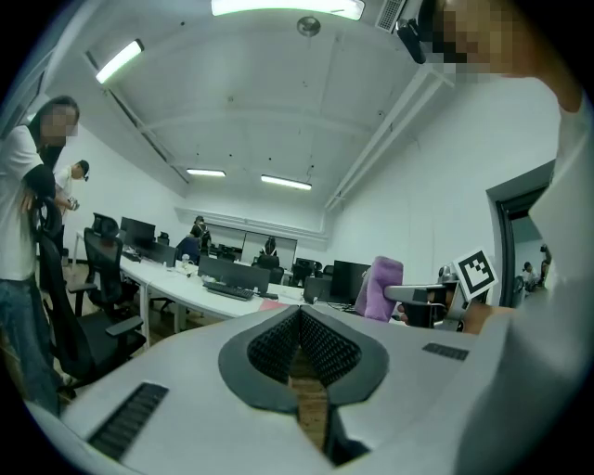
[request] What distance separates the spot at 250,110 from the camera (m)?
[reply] ~1.815m
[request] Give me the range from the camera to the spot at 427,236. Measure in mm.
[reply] ~1090mm
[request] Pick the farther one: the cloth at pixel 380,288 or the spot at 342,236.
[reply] The spot at 342,236
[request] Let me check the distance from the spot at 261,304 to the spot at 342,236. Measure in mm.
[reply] ~2829mm
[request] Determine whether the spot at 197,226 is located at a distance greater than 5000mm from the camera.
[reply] No
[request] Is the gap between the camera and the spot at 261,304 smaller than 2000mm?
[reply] Yes
